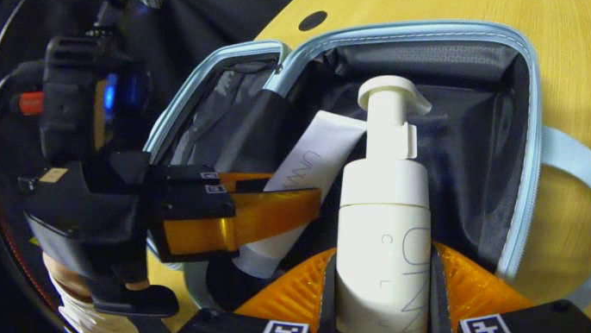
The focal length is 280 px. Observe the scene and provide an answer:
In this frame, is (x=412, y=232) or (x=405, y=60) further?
(x=405, y=60)

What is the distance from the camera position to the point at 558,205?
15.9cm

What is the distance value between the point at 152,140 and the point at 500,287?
46.5 cm

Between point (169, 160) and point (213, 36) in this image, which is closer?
point (169, 160)

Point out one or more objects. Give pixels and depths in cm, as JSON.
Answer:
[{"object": "white pump bottle", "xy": [383, 229], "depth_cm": 11.4}]

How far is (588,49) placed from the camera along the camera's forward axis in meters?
0.161

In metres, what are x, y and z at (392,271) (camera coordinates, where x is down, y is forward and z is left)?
(0.052, 0.106, -0.038)

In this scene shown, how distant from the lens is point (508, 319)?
2.12 inches

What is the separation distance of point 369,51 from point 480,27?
0.119 m

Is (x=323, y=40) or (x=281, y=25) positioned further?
(x=281, y=25)

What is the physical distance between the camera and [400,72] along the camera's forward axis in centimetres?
24.7

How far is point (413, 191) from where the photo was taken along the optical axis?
0.119 metres

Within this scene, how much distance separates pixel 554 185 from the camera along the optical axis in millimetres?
167

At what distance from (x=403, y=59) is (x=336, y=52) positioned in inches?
3.28

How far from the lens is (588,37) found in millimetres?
161

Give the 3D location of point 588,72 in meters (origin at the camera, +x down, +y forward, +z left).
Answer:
(-0.116, 0.159, -0.325)

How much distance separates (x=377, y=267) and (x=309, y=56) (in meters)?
0.278

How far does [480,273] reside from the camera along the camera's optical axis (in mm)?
93
